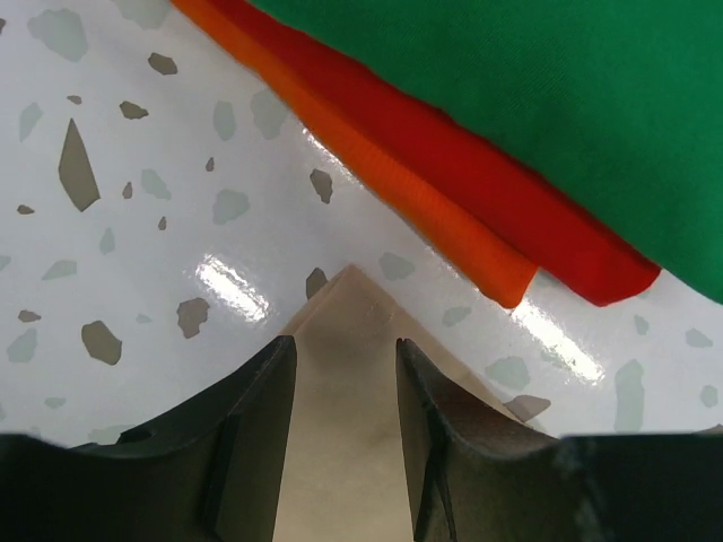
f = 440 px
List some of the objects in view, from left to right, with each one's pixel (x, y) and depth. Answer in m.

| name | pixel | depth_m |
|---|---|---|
| beige cloth | [343, 479] | 0.179 |
| orange cloth | [501, 272] | 0.143 |
| red cloth | [525, 211] | 0.130 |
| green cloth | [618, 104] | 0.091 |

